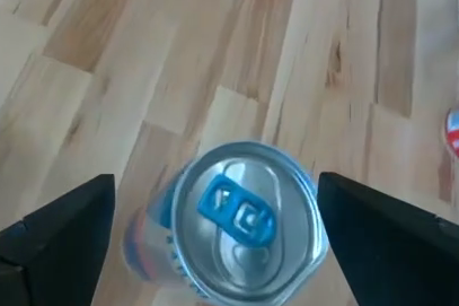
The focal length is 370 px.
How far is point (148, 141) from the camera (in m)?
0.254
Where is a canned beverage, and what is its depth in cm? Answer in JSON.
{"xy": [224, 238], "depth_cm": 11.2}
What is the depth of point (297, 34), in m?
0.320
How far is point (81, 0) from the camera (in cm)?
27.6
